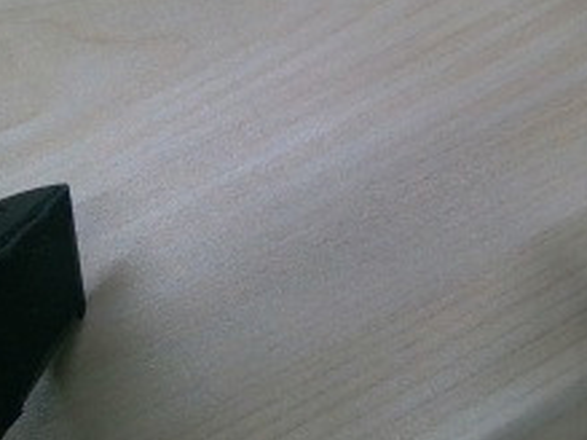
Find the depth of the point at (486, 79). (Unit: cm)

About 12.1 cm.

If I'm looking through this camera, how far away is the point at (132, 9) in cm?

Looks like 12.9 cm.

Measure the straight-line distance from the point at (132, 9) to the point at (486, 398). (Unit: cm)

Somewhere around 10.8 cm.

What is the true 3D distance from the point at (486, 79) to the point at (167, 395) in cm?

Just about 8.8 cm.

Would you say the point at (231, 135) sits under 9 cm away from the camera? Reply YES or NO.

NO

